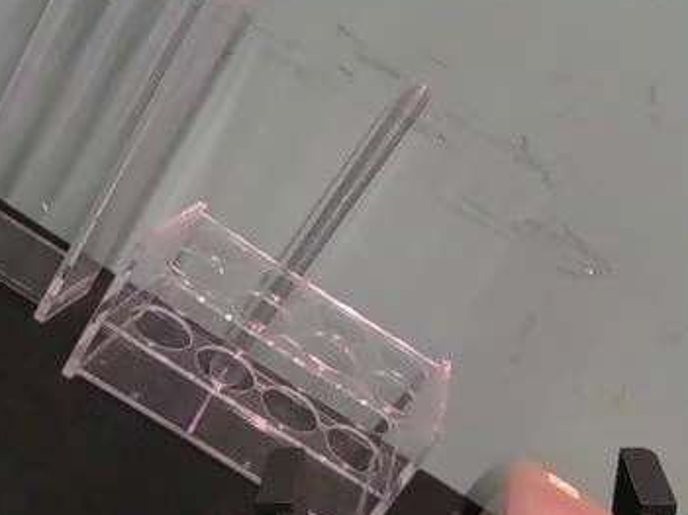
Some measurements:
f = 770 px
<question>please estimate depth for the surface at x=685, y=61</question>
<answer>roughly 35.0cm</answer>
<question>Which one is deeper in the image, the surface at x=102, y=314 or the surface at x=48, y=159?</question>
<answer>the surface at x=48, y=159</answer>
<question>More than 90cm between the camera and the surface at x=249, y=341?</question>
<answer>nope</answer>
<question>Estimate the distance between the camera and the surface at x=122, y=486.</question>
<answer>roughly 32.1cm</answer>
<question>The surface at x=108, y=510 further away than the surface at x=549, y=75?</question>
<answer>nope</answer>
<question>need distance the surface at x=249, y=341 to the surface at x=685, y=61</question>
<answer>roughly 26.3cm</answer>
<question>Estimate how far the surface at x=122, y=486 lies from the surface at x=102, y=314 in the physical scene.</question>
<answer>roughly 7.4cm</answer>
